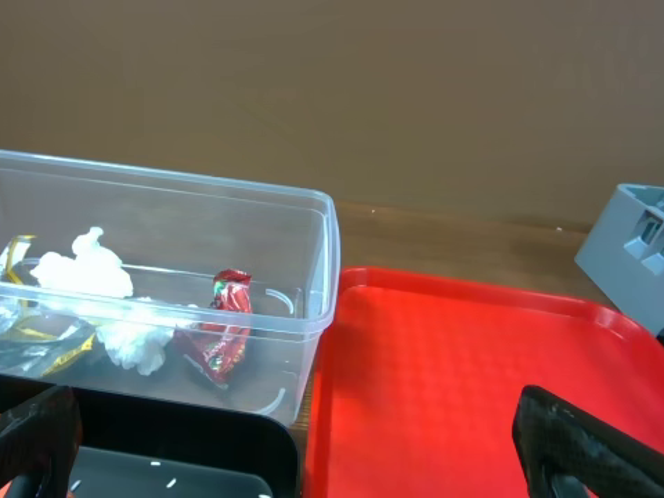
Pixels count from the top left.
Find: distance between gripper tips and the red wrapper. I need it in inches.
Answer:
7.0
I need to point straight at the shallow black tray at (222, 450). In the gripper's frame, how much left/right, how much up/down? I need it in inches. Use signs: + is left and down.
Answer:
1.8, 5.7
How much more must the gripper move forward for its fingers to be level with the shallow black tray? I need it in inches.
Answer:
4.3
